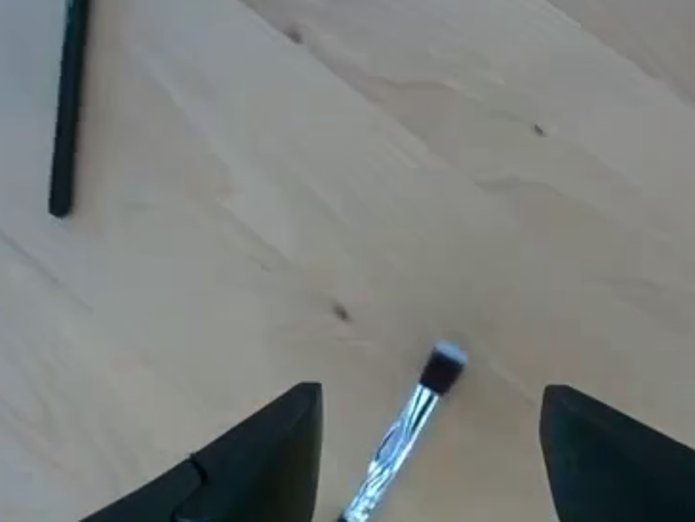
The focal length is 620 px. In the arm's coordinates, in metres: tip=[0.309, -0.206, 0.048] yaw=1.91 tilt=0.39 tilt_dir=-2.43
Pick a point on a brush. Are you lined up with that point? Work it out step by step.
Brush: at (397, 444)
Where the gripper would land: (443, 379)
Offset right in the picture ~ -0.013 m
Offset up in the picture ~ -0.018 m
Picture right, in the arm's axes = (cos(yaw), sin(yaw)) = (cos(1.91), sin(1.91)) = (-0.333, 0.943)
Picture up, in the arm's axes = (-sin(yaw), cos(yaw)) = (-0.943, -0.333)
Move = offset right * picture right + offset up * picture up = -0.013 * (-0.333, 0.943) + (-0.018) * (-0.943, -0.333) = (0.021, -0.006) m
New position = tip + move = (0.309, -0.206) + (0.021, -0.006) = (0.330, -0.212) m
Distance to move = sqrt(0.021**2 + (-0.006)**2) = 0.022 m
Lined up (within 0.02 m)? 0.022 >= 0.02, so no
